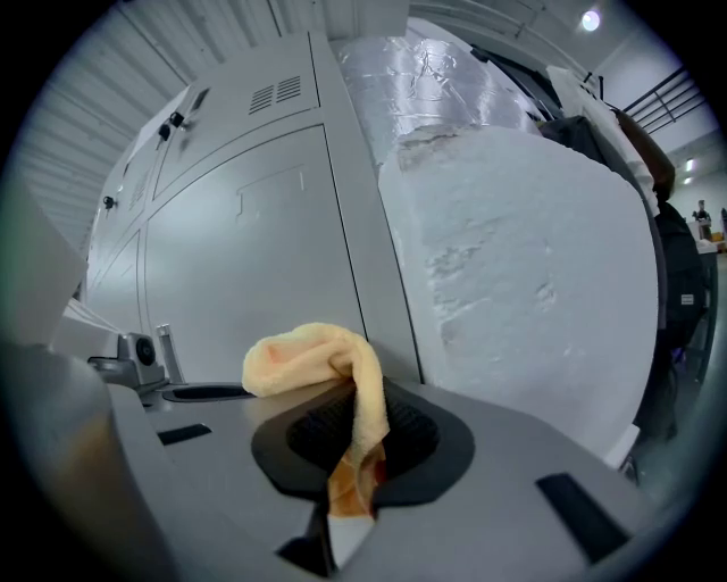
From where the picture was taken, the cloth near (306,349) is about 0.10 metres away.
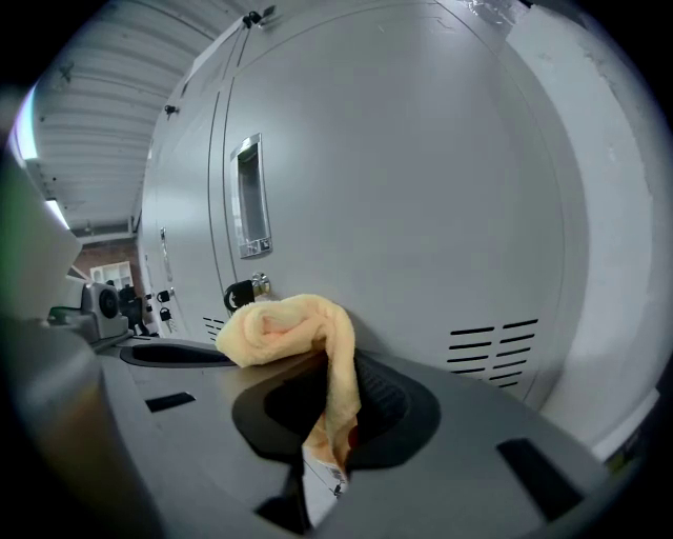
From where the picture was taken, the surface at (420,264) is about 0.08 metres away.
